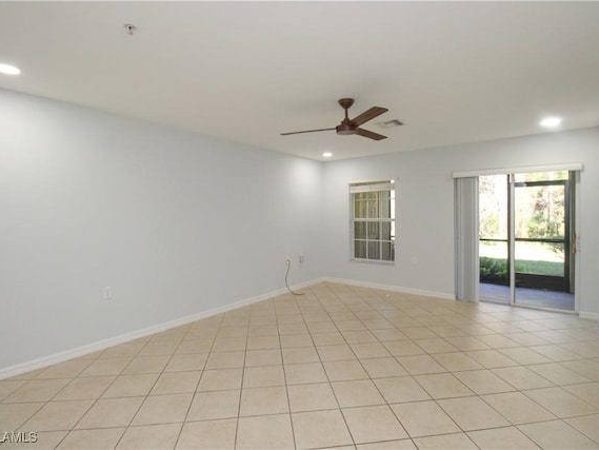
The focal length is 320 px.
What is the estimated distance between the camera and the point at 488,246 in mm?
5990

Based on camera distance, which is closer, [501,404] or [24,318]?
[501,404]

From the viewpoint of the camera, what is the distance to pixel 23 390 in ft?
8.30

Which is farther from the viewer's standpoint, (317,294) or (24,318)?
(317,294)

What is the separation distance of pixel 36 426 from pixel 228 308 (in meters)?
2.64

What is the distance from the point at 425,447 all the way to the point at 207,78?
9.71ft

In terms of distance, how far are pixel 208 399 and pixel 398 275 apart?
410 cm

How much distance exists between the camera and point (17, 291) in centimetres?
279

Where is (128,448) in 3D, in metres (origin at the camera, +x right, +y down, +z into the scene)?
(-1.00, 1.31, 1.88)

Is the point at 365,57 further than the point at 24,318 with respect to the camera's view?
No

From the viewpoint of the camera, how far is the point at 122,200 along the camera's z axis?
3478 mm

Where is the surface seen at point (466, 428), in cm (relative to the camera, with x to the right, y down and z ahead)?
(106, 129, 202)

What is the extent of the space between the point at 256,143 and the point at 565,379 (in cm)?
438

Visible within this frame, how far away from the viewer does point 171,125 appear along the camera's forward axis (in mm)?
3892

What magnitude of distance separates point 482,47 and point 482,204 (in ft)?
13.7

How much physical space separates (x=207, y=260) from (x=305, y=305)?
1.62 m

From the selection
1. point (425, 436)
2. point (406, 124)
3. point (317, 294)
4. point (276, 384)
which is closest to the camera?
point (425, 436)

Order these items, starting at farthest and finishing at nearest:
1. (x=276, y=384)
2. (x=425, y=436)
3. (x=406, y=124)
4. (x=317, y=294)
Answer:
1. (x=317, y=294)
2. (x=406, y=124)
3. (x=276, y=384)
4. (x=425, y=436)

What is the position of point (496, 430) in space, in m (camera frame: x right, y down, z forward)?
(1.24, 1.29, 2.00)

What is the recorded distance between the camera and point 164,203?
12.7ft

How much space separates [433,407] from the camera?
2.25 meters

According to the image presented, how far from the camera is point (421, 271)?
5.40 meters

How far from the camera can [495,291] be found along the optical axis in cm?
576
